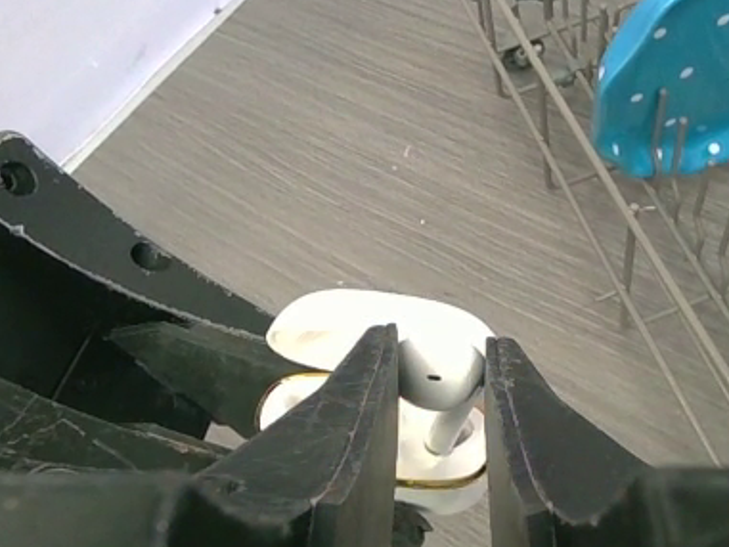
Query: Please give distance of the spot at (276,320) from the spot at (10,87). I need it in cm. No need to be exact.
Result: 58 cm
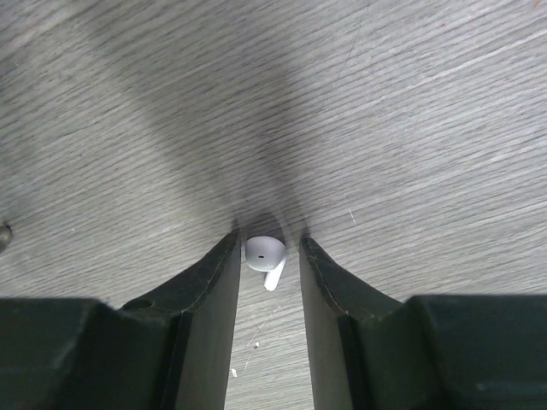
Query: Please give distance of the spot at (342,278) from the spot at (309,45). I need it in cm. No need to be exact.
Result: 8 cm
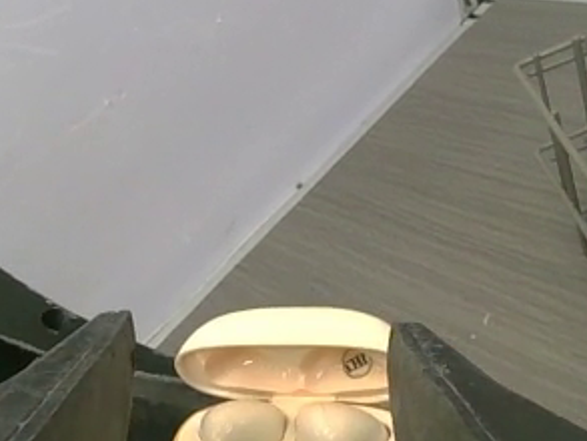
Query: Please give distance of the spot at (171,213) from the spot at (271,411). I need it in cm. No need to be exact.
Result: 59 cm
